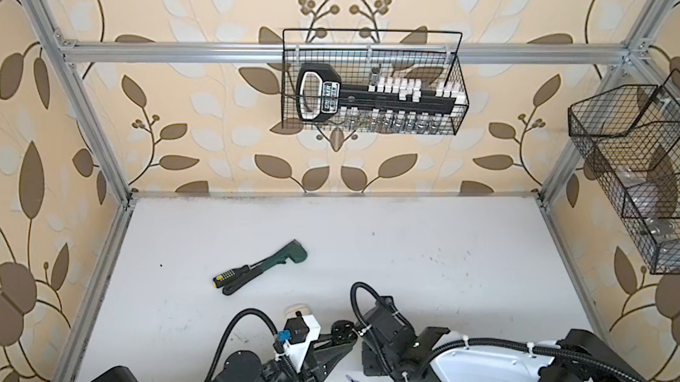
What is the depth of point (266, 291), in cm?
103.1
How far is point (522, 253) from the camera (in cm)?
110.3
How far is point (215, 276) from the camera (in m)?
1.031
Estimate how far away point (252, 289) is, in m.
1.043
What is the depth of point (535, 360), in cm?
50.9
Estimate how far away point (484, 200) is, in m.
1.230
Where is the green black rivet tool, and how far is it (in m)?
(294, 252), 1.087 m
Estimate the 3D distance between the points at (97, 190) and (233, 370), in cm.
74.3
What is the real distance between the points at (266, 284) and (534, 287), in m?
0.630
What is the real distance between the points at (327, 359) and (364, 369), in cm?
13.4
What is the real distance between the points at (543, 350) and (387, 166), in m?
0.745
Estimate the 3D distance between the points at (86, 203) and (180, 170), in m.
0.248
